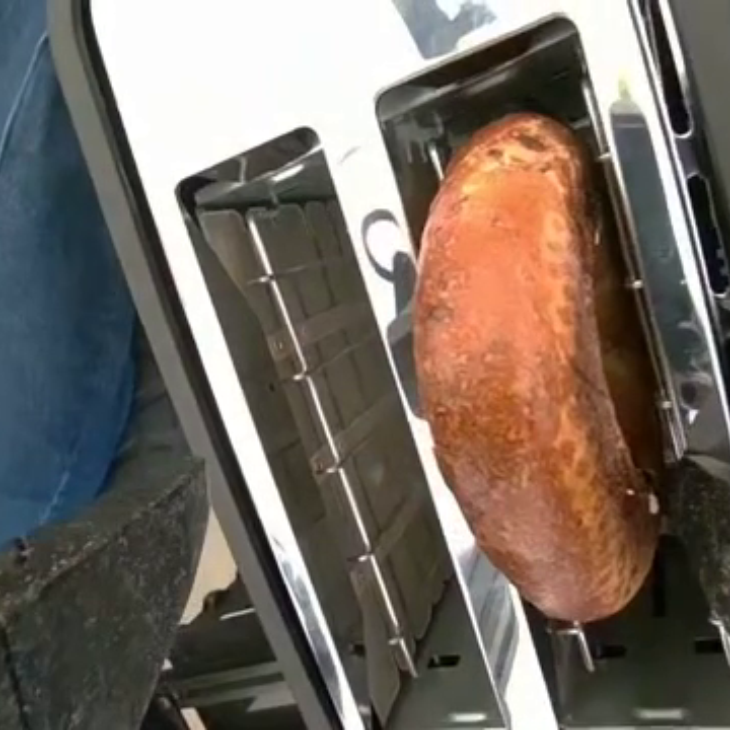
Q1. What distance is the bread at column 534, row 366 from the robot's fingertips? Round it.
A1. roughly 0.03 m

